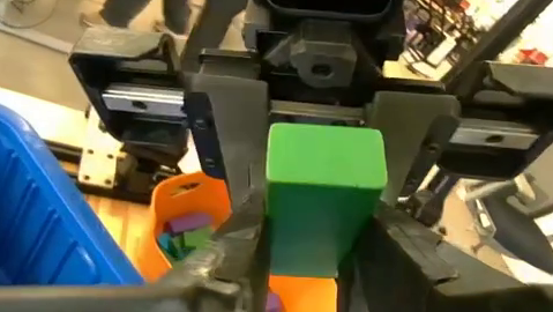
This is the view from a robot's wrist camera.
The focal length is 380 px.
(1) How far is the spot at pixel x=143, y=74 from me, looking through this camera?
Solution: Its depth is about 15.0 cm.
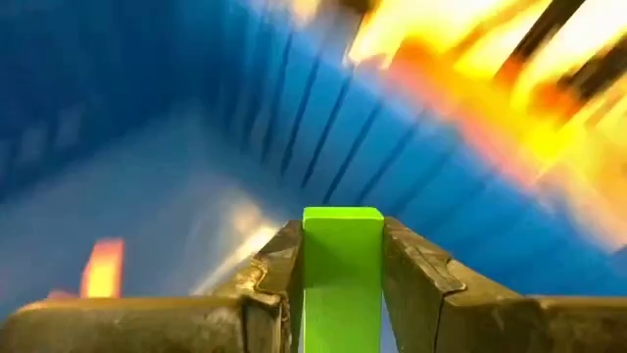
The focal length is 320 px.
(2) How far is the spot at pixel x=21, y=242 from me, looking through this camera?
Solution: Its depth is about 28.8 cm.
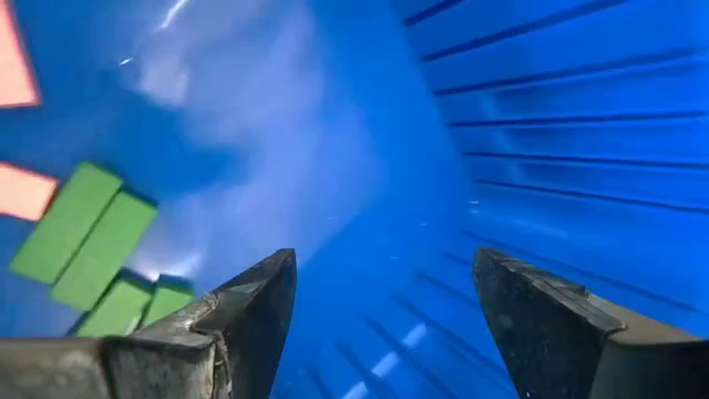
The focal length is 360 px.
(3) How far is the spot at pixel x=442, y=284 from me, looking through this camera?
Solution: Its depth is about 31.5 cm.
